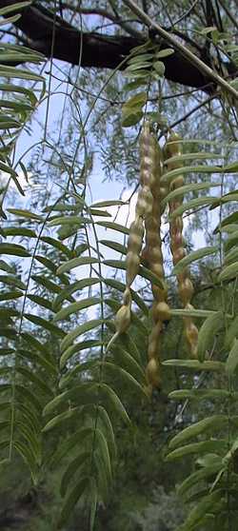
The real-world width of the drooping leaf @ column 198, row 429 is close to 0.8 centimetres.
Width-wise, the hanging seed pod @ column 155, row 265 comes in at 1.0 centimetres.
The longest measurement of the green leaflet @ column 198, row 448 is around 3.8 centimetres.
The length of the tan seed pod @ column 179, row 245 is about 14.2 centimetres.
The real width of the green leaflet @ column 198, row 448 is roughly 0.7 centimetres.
